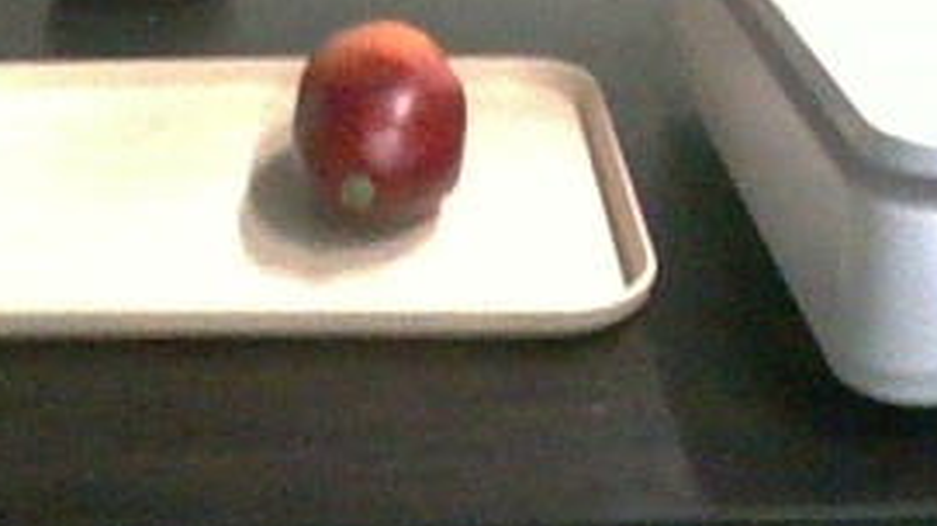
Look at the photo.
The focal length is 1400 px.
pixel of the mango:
(378, 122)
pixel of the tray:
(63, 209)
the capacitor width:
Not in this picture
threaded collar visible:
No
